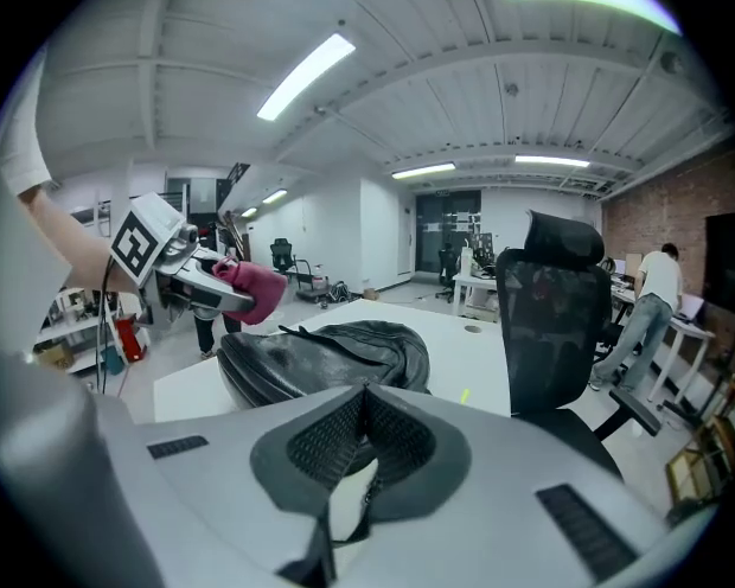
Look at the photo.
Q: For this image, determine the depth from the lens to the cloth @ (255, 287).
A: 0.7 ft
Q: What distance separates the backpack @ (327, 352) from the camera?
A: 0.8 ft
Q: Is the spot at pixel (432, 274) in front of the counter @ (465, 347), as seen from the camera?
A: No
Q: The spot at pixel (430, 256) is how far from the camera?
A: 16.2 ft
